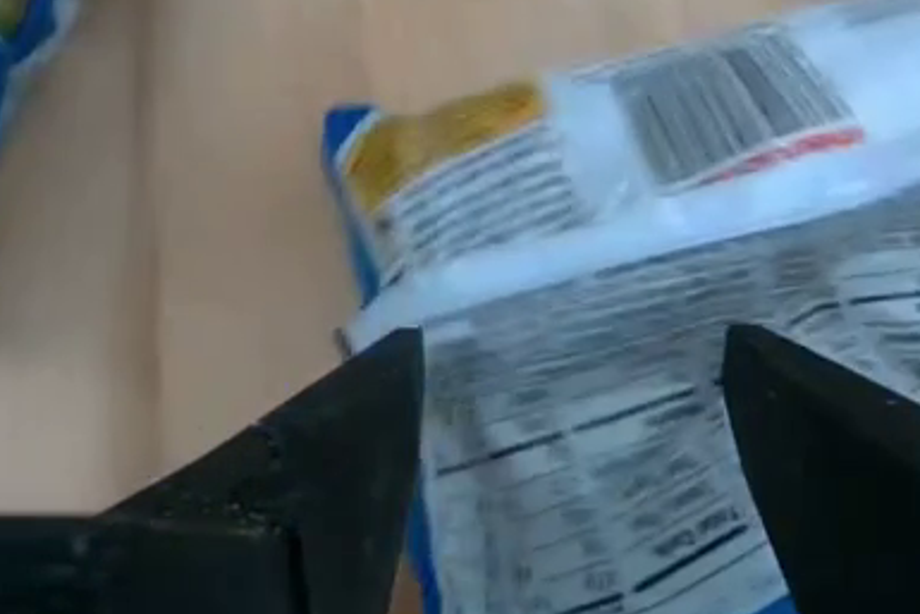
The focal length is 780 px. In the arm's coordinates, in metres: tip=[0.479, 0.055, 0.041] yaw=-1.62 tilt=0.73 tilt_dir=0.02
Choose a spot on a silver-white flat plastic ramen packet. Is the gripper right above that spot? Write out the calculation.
Silver-white flat plastic ramen packet: pixel (734, 290)
Where the gripper would land: (572, 354)
Error right in the picture: about 0.023 m
Error up in the picture: about 0.007 m
Picture right, in the arm's axes = (cos(yaw), sin(yaw)) = (cos(-1.62), sin(-1.62)) = (-0.049, -0.999)
Picture up, in the arm's axes = (-sin(yaw), cos(yaw)) = (0.999, -0.049)
Move = error right * picture right + error up * picture up = 0.023 * (-0.049, -0.999) + 0.007 * (0.999, -0.049) = (0.006, -0.023) m
Target = tip + move = (0.479, 0.055) + (0.006, -0.023) = (0.485, 0.032) m
Length of the move = sqrt(0.006^2 + (-0.023)^2) = 0.024 m
Lined up (within 0.02 m)? 0.024 >= 0.02, so no
